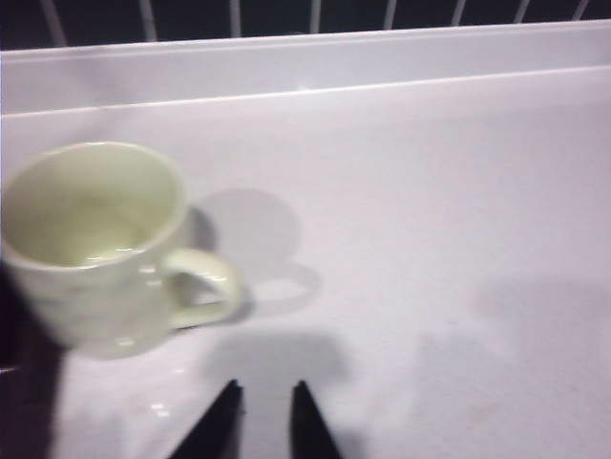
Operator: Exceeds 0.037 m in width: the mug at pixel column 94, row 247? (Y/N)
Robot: Y
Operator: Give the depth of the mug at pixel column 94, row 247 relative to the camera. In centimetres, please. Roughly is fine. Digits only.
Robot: 29
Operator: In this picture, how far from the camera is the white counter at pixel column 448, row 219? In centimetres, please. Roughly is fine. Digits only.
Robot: 35
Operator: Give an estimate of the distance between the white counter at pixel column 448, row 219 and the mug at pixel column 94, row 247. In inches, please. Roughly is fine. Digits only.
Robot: 10
